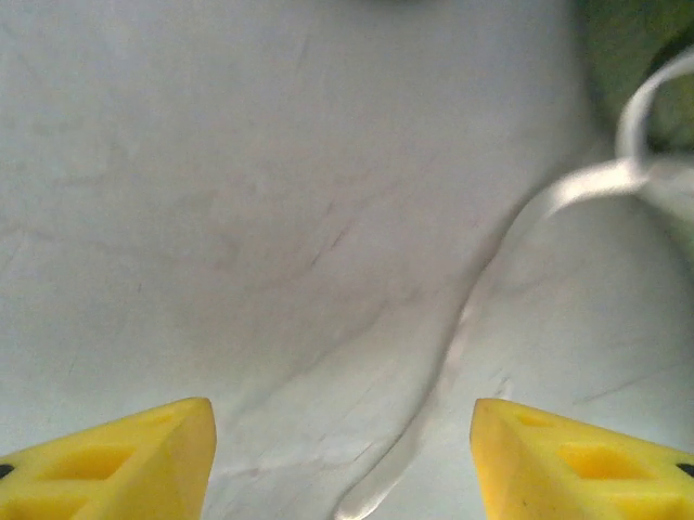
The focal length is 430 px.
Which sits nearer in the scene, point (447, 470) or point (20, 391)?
point (20, 391)

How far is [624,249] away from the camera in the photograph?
0.156 meters

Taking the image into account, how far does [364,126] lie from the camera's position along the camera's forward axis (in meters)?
0.139

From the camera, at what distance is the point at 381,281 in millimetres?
142

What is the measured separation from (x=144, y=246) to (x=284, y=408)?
6.8cm

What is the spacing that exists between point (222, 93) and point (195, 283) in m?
0.059

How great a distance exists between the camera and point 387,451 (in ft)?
0.474

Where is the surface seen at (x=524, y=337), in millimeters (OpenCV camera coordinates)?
(65, 27, 151)

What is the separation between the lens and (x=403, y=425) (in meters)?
0.145

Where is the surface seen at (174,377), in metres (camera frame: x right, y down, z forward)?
(-0.052, 0.036, 0.132)

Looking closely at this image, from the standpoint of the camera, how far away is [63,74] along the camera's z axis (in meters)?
0.124

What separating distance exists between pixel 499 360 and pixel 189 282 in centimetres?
10.8

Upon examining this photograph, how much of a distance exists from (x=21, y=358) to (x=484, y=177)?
0.157 m

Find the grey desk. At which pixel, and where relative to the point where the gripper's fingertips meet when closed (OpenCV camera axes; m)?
(217, 195), offset (-0.039, -0.056, 0.040)

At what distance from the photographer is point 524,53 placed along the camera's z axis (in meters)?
0.147

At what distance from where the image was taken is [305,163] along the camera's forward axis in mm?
136

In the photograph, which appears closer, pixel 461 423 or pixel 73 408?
pixel 73 408
